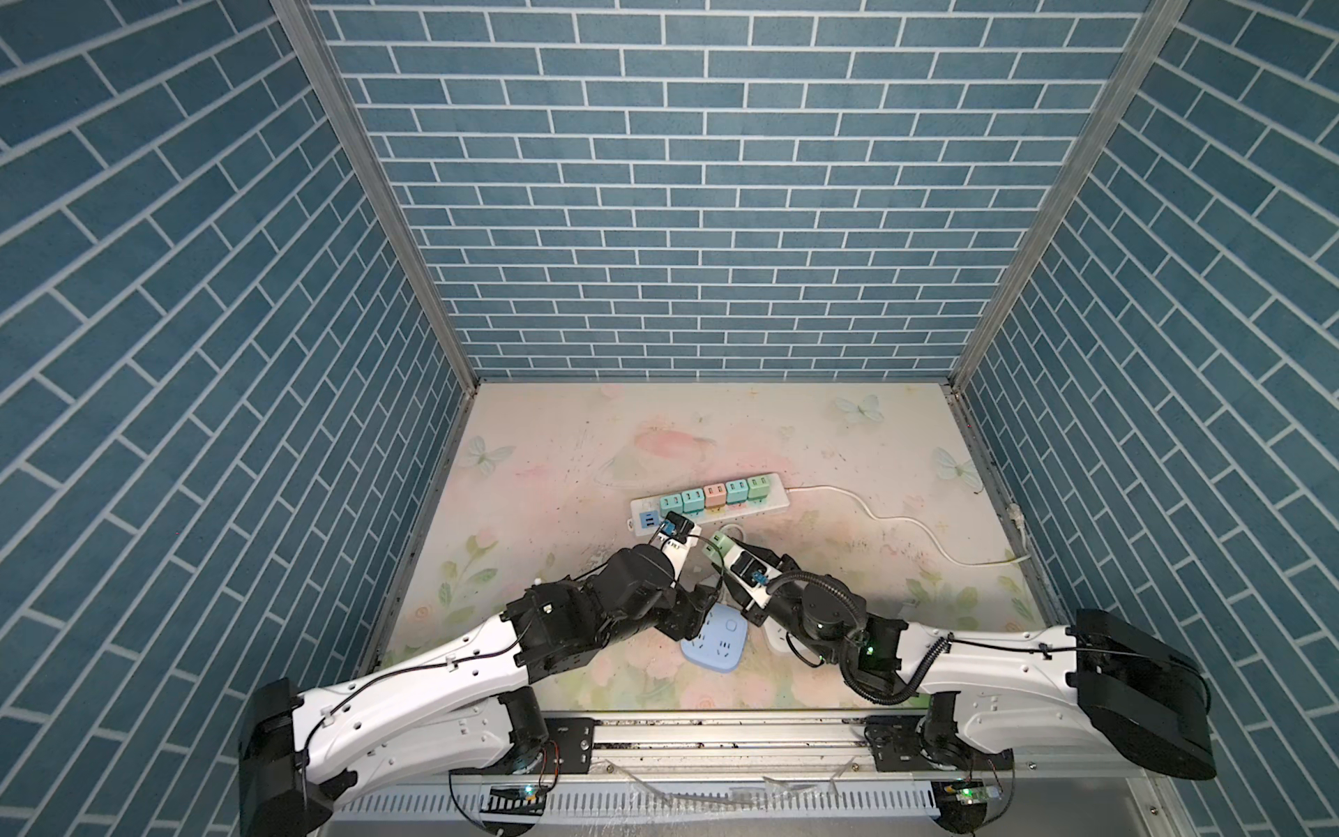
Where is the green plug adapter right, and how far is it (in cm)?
(758, 487), 96.6 cm
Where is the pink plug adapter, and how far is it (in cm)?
(715, 495), 95.0 cm
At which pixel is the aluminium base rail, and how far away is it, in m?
(669, 770), 0.744 m
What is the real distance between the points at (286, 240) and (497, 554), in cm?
59.0
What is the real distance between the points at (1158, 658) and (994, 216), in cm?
79.7
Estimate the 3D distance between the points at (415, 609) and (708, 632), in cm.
50.9
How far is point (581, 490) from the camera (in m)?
1.04
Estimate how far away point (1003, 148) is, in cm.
86.9
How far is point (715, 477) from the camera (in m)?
1.06
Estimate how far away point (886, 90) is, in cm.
79.9
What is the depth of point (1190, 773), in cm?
43.3
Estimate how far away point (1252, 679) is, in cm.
61.8
